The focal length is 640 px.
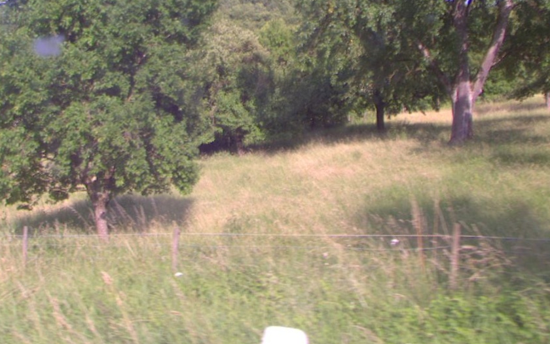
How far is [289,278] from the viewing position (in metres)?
7.17

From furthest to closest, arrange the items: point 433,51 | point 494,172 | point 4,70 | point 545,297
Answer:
point 433,51, point 494,172, point 4,70, point 545,297

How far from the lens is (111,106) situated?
12639mm

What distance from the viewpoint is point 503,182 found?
663 inches

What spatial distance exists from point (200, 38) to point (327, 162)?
14.5 meters

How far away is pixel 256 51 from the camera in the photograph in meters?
36.0

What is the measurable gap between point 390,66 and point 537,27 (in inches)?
240

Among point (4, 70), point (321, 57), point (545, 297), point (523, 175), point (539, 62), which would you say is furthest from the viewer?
point (539, 62)

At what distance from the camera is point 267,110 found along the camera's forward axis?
35277 millimetres

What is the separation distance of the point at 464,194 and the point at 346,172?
8536mm

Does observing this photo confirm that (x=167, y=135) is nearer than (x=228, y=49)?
Yes

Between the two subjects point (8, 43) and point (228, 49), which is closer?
point (8, 43)

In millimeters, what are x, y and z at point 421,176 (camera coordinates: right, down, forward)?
(4130, 130, 18991)

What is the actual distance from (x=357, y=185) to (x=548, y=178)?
4.96 metres

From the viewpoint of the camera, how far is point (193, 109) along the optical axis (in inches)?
619

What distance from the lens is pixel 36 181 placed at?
15553 millimetres

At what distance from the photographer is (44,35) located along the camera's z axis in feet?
46.4

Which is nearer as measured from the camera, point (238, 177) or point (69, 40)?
point (69, 40)

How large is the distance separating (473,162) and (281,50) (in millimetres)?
29121

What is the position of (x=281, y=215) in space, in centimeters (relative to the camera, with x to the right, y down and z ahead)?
(13, 106, 1622)

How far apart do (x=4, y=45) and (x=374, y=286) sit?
29.6 ft

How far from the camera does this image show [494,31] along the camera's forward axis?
28954 mm

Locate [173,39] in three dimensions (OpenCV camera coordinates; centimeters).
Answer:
(-241, -299, 1492)
